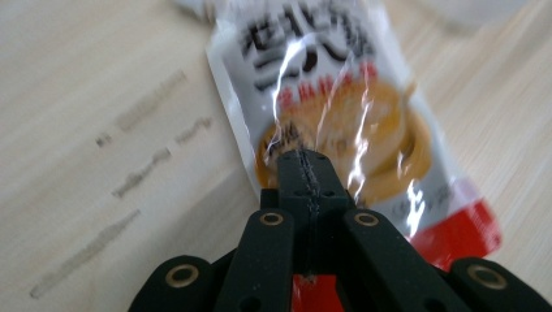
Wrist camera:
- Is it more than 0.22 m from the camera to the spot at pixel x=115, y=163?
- No
